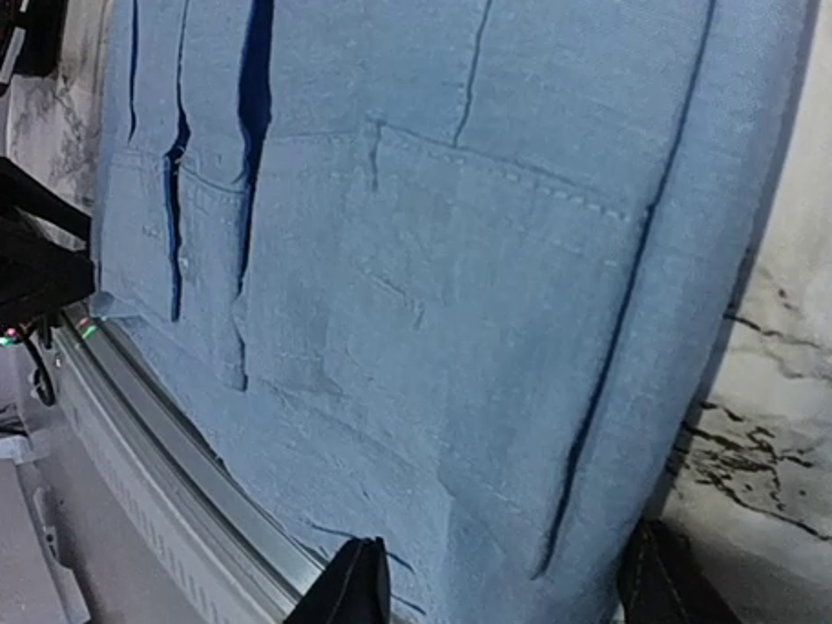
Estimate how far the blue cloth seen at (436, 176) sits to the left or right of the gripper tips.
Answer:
Left by 10mm.
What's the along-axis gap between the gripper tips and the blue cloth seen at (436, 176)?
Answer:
35mm.
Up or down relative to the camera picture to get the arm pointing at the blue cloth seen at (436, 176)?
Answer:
Up.
